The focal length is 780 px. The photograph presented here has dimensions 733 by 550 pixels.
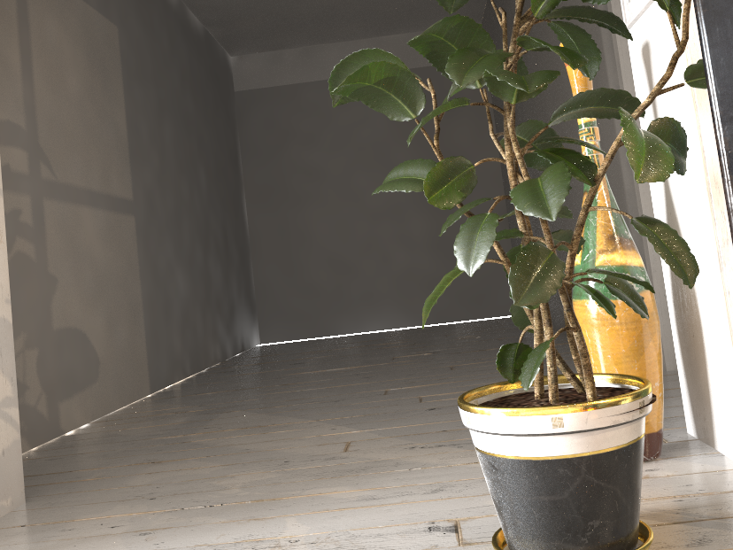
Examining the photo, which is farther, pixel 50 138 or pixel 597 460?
pixel 50 138

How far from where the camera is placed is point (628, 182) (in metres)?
3.44

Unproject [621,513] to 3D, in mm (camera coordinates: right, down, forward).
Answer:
(439, 407, 1387)

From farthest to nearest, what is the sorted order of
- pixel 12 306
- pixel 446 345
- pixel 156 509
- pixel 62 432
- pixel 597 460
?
pixel 446 345, pixel 62 432, pixel 12 306, pixel 156 509, pixel 597 460

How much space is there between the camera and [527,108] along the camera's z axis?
575 cm

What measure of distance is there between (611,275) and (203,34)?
616 centimetres

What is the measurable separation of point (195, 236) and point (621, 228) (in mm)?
4498

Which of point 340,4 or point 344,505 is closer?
point 344,505

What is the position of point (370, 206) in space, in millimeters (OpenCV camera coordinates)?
(41, -696, 7958)

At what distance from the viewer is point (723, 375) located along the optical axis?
193 cm

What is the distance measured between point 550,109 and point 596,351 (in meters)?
3.17

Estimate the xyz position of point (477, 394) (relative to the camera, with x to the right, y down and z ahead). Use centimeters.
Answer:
(22, 24, 161)

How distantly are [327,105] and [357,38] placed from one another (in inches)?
30.0

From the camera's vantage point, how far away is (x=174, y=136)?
5781 mm

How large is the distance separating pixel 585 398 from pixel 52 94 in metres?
3.24

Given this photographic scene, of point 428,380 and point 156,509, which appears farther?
point 428,380

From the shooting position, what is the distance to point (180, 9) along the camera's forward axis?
6268mm

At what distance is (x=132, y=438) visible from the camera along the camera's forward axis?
331cm

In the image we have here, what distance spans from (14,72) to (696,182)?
2913 mm

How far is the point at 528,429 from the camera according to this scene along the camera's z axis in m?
1.35

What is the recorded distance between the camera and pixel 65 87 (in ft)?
13.0

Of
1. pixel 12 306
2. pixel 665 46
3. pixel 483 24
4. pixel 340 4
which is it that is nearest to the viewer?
pixel 665 46

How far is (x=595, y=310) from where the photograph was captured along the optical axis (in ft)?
6.59
